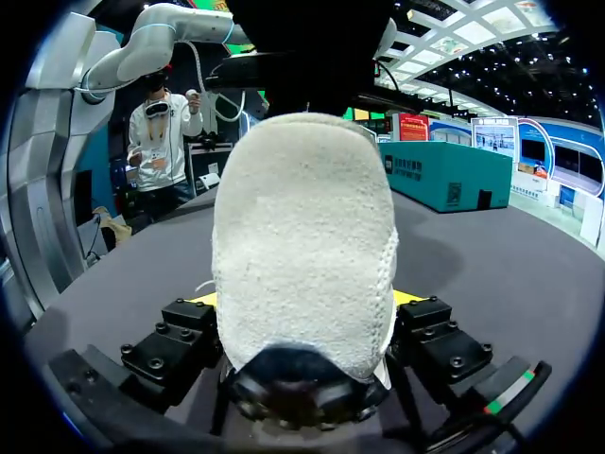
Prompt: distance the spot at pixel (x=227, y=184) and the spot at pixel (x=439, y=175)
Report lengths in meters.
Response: 0.396 meters.

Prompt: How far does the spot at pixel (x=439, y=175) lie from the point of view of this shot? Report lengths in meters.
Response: 0.326 meters.

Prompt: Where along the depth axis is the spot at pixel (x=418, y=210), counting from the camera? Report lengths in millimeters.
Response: 360 millimeters.

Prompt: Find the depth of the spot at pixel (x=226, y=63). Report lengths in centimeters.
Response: 8.6 centimeters.

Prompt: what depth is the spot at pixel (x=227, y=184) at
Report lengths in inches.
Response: 2.4 inches.

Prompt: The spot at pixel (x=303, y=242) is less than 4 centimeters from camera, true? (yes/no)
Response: No.

